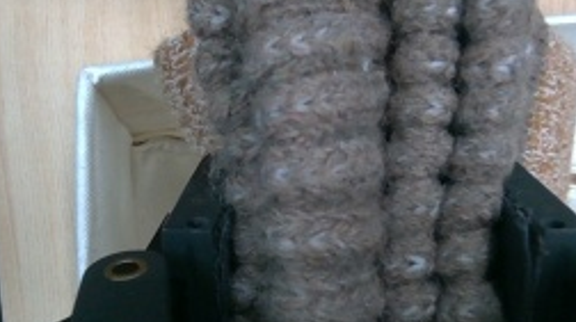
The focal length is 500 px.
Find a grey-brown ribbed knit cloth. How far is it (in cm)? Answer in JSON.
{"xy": [369, 58], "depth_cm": 7.5}
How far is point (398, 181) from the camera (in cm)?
7.8
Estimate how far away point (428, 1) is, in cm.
7.5
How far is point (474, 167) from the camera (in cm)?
7.8
